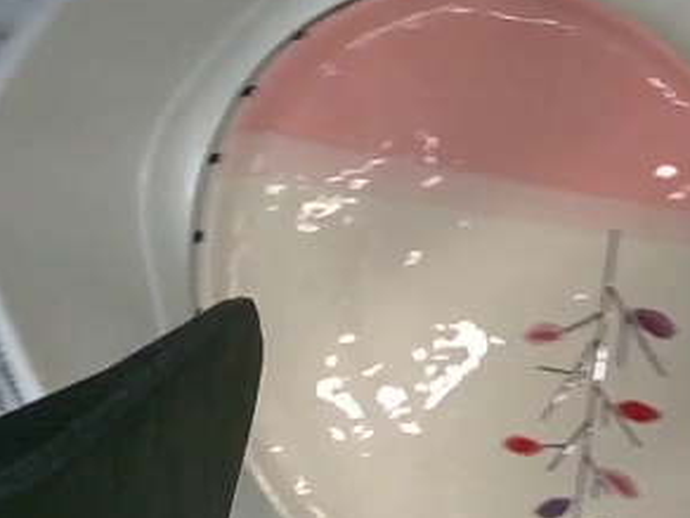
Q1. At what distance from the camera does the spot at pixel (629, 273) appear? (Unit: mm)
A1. 248

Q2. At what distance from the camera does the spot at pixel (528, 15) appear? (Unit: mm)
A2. 253

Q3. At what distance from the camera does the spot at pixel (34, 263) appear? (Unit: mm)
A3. 330

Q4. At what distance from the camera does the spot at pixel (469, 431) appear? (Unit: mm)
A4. 289

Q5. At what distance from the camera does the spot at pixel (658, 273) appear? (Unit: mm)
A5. 243

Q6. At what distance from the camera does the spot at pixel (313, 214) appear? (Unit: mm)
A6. 312

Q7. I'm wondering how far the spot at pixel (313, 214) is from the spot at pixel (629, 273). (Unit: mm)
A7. 110

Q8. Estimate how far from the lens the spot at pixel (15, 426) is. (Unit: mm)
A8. 99

